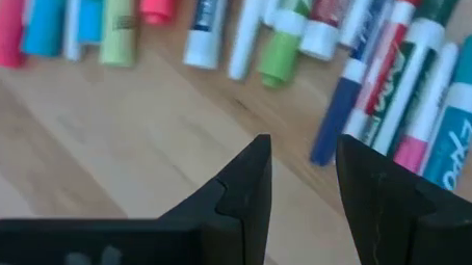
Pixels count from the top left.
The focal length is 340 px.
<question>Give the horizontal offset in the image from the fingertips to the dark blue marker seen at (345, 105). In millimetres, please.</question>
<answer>right by 27 millimetres</answer>
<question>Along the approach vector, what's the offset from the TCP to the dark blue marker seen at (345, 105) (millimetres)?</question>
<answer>about 64 millimetres</answer>
